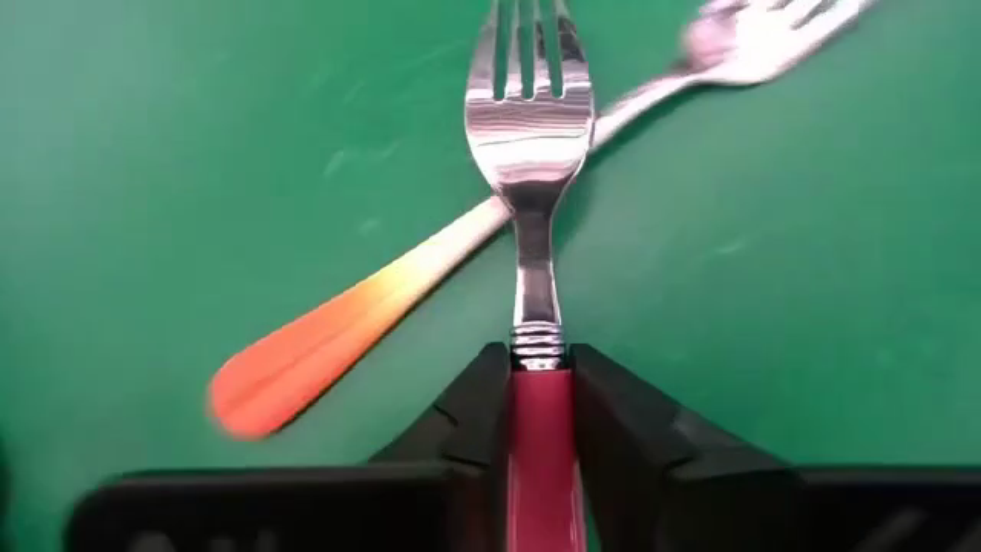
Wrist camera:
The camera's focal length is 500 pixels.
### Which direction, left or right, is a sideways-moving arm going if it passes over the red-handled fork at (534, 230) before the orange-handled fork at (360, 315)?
left

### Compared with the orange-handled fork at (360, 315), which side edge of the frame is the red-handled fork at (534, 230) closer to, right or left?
right

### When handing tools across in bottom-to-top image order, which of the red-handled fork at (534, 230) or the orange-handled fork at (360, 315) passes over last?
the red-handled fork

